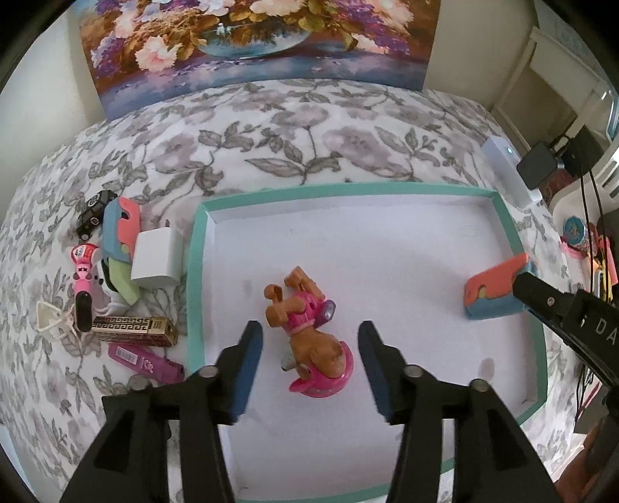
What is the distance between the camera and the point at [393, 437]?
Depth: 136mm.
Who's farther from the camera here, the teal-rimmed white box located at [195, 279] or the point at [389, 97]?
The point at [389, 97] is further.
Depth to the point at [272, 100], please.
The camera is 262mm from the point at [272, 100].
